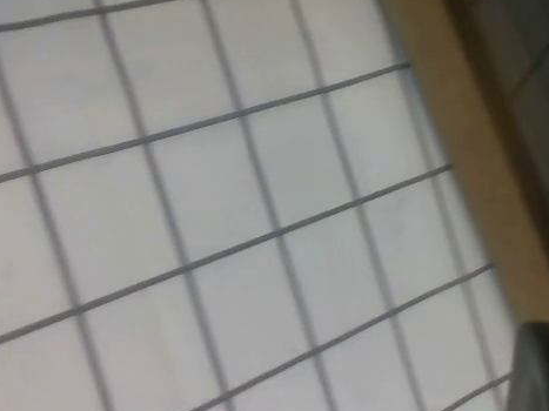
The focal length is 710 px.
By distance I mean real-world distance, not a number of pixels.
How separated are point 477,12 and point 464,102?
3.6 centimetres

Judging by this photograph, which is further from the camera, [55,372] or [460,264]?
[460,264]

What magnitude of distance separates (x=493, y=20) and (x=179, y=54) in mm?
119

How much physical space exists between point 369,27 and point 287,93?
0.172ft

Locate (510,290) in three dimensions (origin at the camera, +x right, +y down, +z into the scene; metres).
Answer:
(0.105, 0.038, 0.311)

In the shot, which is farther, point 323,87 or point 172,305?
point 323,87

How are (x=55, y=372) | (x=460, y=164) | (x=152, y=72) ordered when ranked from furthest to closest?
(x=460, y=164) > (x=152, y=72) > (x=55, y=372)

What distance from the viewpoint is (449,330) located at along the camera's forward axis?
0.305 metres

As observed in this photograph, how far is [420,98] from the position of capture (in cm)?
31.4

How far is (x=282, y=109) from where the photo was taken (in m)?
0.286

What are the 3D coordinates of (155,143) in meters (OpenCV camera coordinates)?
(-0.043, -0.022, 0.262)

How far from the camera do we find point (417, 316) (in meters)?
0.298

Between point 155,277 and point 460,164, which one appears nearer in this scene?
point 155,277

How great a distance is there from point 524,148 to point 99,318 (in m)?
0.174

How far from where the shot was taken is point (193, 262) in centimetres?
26.0

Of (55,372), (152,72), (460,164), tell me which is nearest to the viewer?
(55,372)

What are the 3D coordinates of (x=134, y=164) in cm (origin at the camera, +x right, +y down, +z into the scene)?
(-5.0, -1.4, 25.7)

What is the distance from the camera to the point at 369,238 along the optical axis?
29.4 cm

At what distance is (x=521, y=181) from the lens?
0.284 meters

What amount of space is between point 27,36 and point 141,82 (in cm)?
4.0

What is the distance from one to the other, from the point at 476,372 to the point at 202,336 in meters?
0.128

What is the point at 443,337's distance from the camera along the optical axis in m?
0.302

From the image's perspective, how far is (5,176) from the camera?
0.784ft
